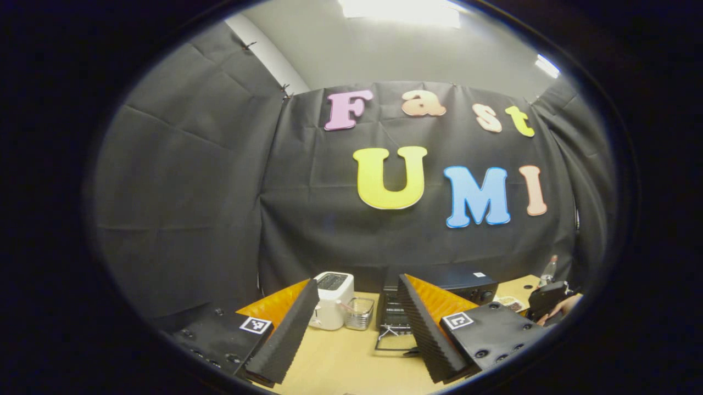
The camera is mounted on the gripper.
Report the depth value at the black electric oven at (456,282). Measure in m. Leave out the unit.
0.395
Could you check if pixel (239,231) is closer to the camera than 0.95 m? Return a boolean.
True
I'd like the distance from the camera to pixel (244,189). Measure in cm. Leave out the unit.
72.9
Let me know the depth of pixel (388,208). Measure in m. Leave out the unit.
0.748
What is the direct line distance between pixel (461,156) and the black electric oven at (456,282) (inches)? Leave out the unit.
26.4
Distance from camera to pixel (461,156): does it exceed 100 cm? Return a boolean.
False
